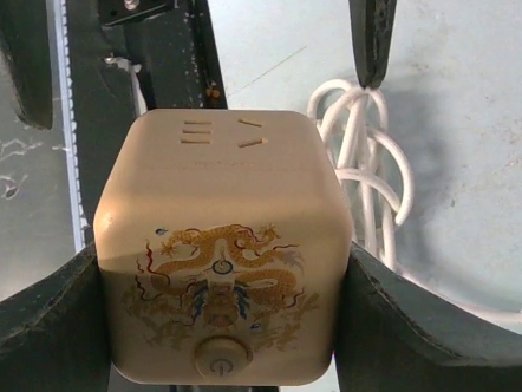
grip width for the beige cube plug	54 mm
